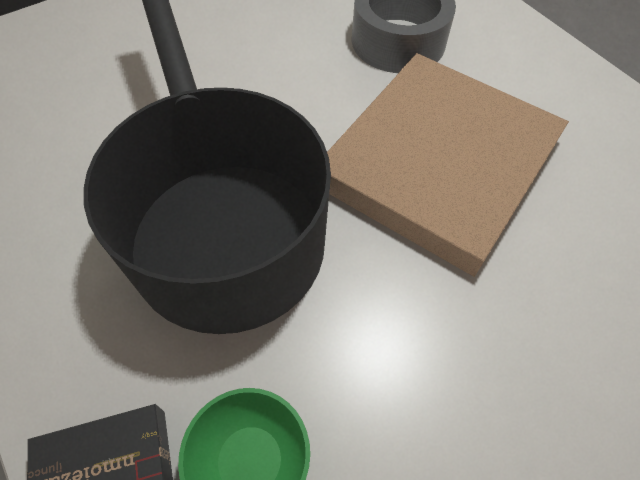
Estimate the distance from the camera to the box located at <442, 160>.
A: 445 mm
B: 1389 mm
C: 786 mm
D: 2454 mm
A

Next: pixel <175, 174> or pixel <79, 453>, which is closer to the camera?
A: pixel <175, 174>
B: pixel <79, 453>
B

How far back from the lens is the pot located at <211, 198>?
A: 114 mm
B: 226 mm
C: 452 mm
C

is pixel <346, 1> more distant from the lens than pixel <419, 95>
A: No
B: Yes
B

